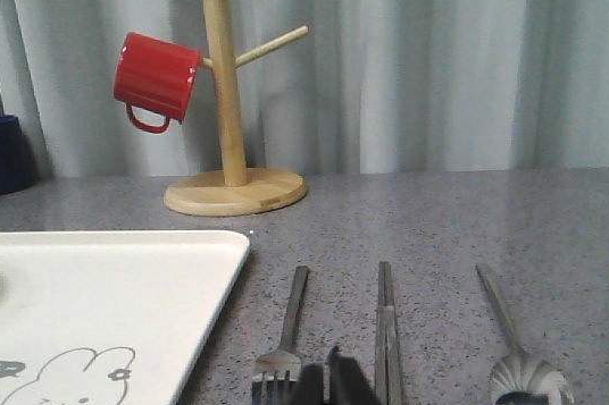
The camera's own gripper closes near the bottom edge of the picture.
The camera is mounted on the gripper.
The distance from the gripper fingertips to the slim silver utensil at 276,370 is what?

16.1 cm

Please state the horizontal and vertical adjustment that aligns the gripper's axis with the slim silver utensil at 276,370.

left by 2.5 cm; down by 8.0 cm

